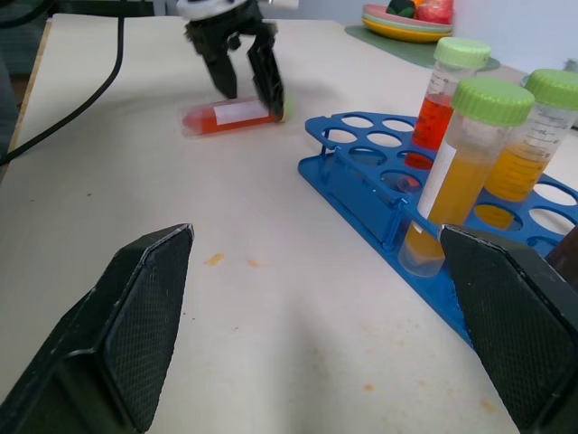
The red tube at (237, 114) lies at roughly 34.5 cm from the camera.
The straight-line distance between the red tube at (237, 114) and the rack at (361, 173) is 16.0 cm.
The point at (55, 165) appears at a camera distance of 28.5 cm.
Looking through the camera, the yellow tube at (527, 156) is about 21.1 cm away.
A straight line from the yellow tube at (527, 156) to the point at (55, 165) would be 34.0 cm long.
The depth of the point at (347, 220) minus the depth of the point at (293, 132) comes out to -10.5 cm.
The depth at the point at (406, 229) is 23.5 cm.
